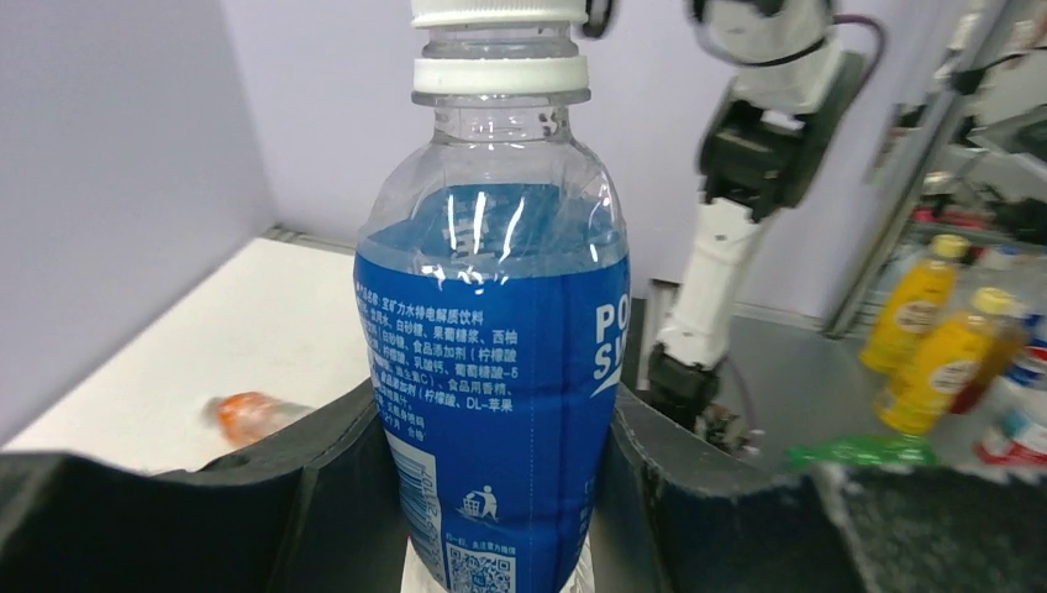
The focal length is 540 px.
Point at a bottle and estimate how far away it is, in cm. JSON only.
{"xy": [492, 268], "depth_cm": 7.8}
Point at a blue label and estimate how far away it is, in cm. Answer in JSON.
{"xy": [495, 352], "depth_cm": 8.0}
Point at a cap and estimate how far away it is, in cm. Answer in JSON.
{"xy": [950, 246], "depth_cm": 68.6}
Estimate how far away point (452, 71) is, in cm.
8.2
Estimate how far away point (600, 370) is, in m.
0.09
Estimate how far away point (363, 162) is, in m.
0.95
